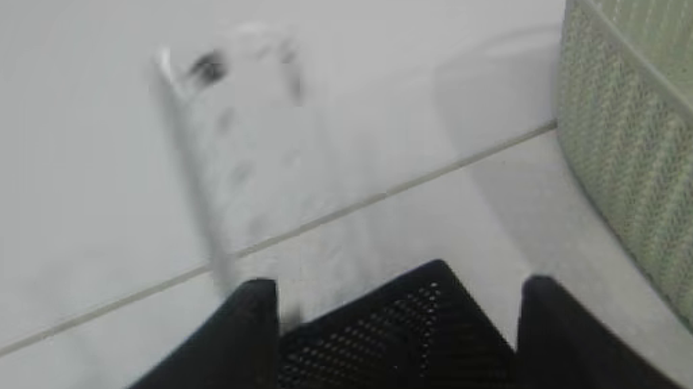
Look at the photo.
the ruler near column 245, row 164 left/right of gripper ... left
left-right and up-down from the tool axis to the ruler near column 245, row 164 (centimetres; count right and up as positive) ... (-7.0, -4.6)
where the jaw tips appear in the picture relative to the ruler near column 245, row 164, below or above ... below
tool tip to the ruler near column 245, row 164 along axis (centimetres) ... 18.8
